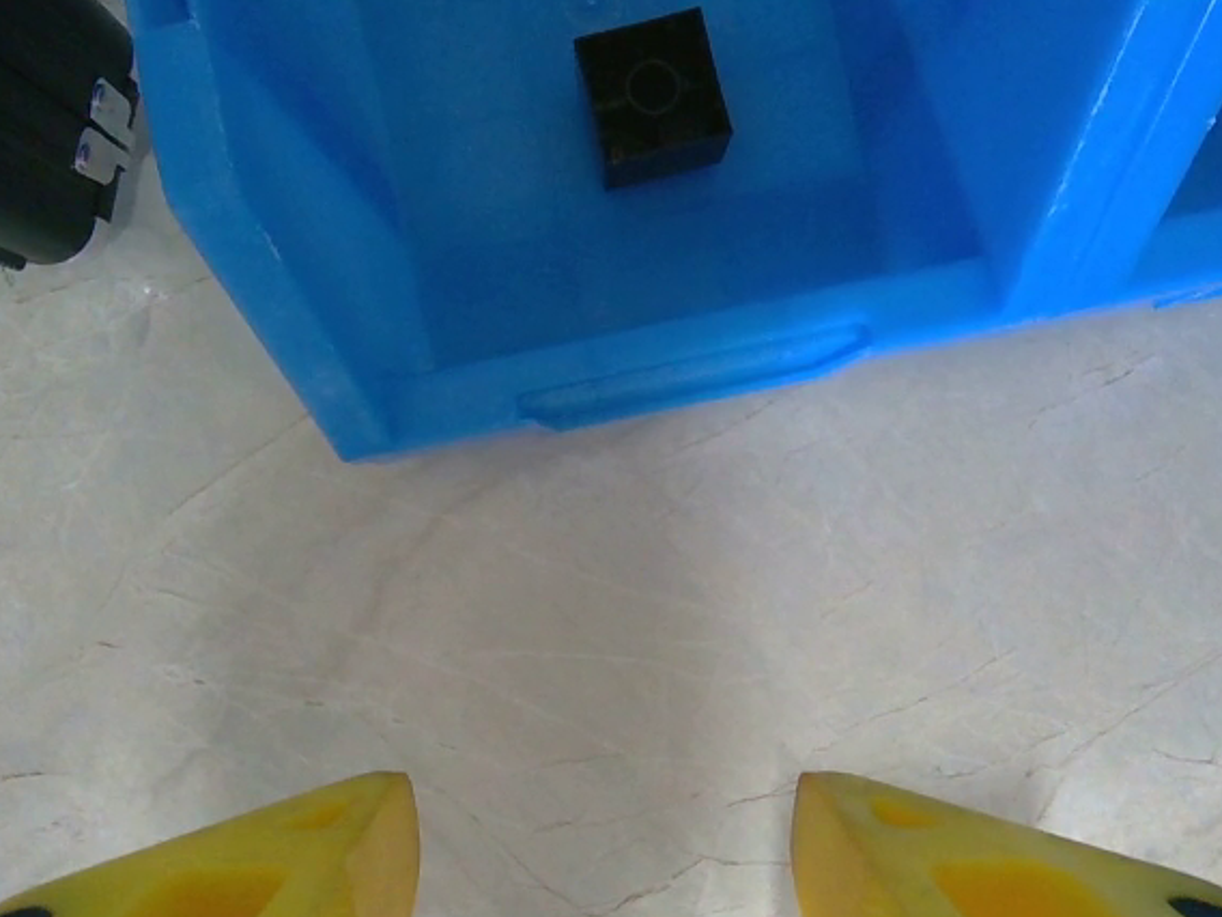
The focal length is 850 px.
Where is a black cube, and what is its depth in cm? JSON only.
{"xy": [648, 72], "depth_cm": 20.5}
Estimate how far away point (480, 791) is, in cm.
23.1
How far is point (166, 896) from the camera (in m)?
0.07
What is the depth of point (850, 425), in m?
0.23
